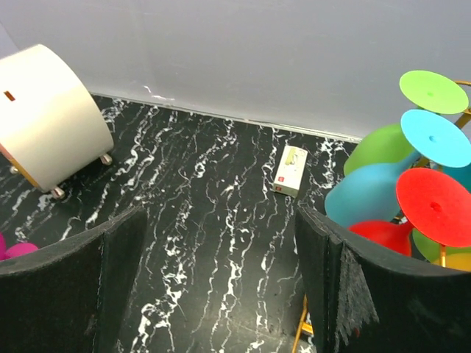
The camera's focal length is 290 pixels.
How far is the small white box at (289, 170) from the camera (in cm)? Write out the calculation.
Physical span ≈ 5.3 cm
Endpoints: (278, 167), (302, 174)
Span in the image = √((302 - 278)² + (174 - 167)²) = 25 px
Depth = focal length · physical span / span in the image = 290 · 5.3 / 25 = 61.5 cm
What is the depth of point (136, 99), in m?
0.816
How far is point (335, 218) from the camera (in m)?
0.389
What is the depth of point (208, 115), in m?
0.783
